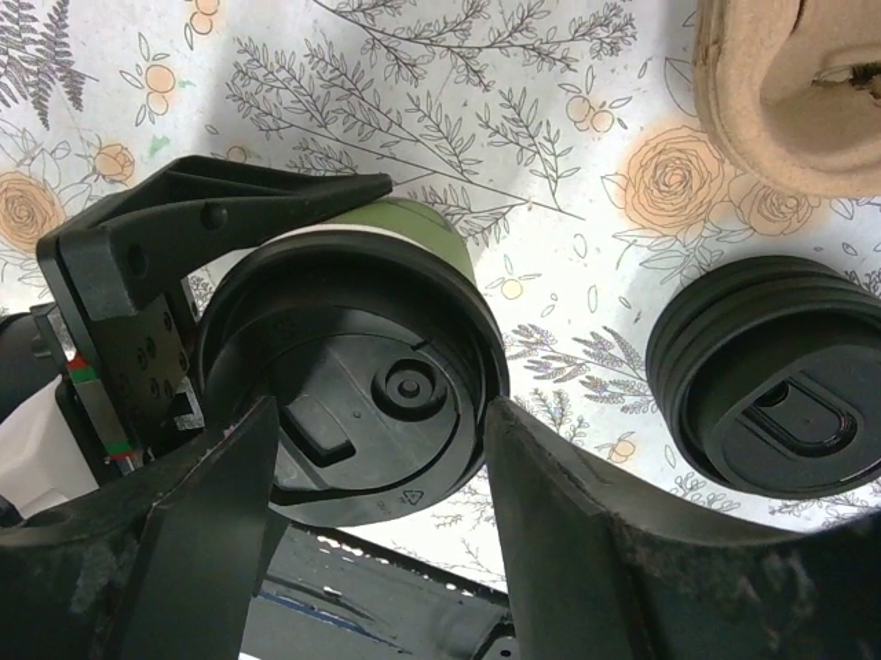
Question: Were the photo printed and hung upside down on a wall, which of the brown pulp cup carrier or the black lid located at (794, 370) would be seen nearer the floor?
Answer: the brown pulp cup carrier

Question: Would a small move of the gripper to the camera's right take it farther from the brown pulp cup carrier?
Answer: no

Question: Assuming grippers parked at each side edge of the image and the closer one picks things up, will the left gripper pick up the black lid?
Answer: no

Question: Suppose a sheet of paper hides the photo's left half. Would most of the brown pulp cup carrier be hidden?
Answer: no

